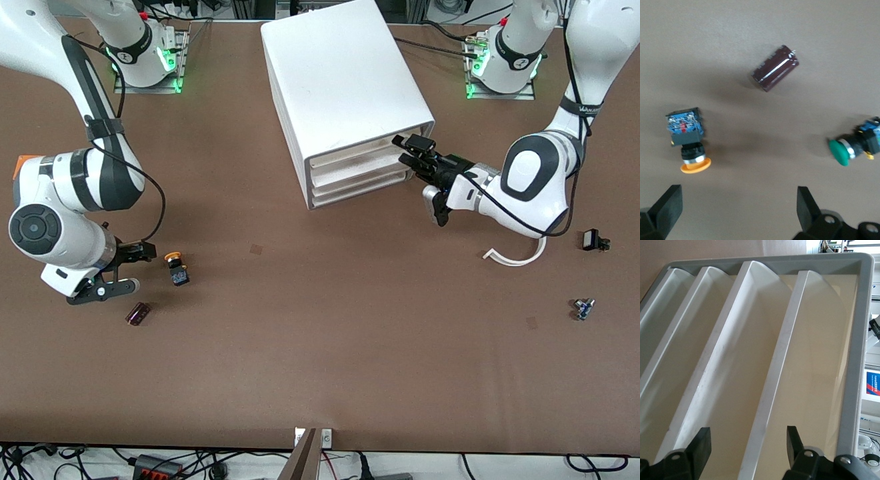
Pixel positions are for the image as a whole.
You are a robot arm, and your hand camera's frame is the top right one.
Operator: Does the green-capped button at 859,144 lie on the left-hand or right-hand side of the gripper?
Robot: right
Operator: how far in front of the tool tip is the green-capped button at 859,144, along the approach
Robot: around 89 millimeters
